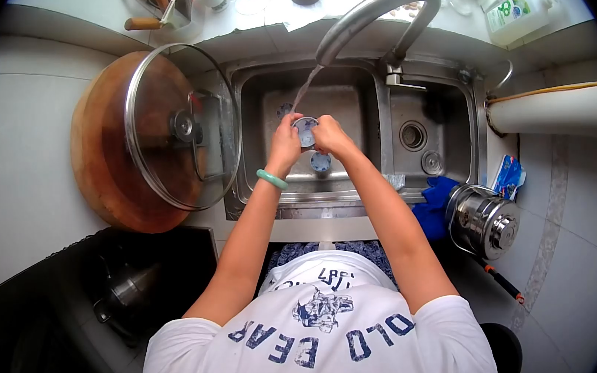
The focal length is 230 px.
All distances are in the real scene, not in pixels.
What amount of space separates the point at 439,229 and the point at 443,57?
1.698 feet

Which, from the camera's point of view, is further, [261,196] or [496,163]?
[496,163]

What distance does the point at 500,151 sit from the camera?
1.689 ft

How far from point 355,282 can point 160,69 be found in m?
0.561

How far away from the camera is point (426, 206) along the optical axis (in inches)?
21.60

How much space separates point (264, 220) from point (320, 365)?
0.887 ft

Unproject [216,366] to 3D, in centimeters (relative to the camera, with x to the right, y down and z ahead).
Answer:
(-8.0, 17.6, 15.9)

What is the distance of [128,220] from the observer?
0.964 feet

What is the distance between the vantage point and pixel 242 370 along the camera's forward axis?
0.527 feet

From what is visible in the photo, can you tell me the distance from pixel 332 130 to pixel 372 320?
323 mm

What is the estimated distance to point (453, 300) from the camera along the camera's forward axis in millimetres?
210

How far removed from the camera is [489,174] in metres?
0.527

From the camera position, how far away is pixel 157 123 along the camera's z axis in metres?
0.358

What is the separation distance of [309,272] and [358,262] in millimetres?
113

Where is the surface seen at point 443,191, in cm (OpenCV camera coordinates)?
(41.3, 1.0, 54.8)

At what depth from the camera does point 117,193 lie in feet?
0.890

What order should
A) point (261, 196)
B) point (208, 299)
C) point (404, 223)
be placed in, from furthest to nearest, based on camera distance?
point (261, 196)
point (404, 223)
point (208, 299)

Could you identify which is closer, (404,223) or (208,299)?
(208,299)

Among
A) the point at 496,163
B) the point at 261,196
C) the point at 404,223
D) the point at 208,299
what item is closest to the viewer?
the point at 208,299

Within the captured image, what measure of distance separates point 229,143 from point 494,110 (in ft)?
2.654

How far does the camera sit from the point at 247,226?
1.279 ft

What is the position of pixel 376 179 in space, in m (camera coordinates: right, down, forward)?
(0.131, -0.012, 0.366)
